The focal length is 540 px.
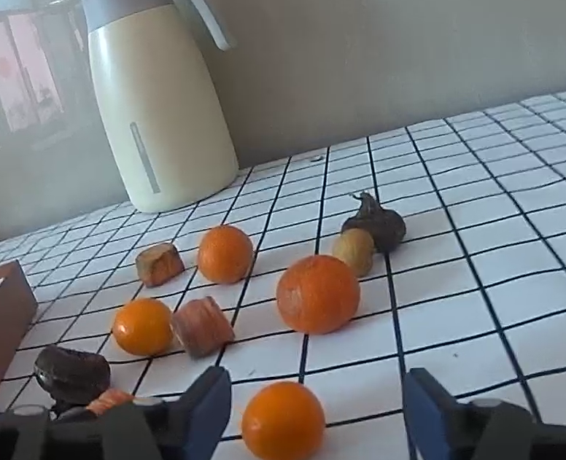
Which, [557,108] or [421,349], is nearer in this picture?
[421,349]

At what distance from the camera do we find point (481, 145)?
47.6 centimetres

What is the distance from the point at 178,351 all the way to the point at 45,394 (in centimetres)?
8.8

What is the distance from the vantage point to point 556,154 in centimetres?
39.8

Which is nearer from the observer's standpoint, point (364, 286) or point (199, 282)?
point (364, 286)

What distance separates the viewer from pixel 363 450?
184 millimetres

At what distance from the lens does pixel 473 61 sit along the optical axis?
1.935 ft

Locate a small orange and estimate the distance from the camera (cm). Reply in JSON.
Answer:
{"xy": [284, 421], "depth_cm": 18.2}

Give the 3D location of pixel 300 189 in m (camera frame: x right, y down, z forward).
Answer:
(0.016, -0.037, 0.502)

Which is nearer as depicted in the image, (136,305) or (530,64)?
(136,305)

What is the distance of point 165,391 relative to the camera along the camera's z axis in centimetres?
26.2

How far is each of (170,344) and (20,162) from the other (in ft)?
1.761

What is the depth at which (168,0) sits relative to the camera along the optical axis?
0.536 meters

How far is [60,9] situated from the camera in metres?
0.625

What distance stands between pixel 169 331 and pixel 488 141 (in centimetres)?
34.0

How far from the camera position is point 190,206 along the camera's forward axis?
565 millimetres

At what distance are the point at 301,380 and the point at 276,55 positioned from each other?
1.533 feet

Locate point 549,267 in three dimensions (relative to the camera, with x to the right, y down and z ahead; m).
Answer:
(0.137, 0.019, 0.257)
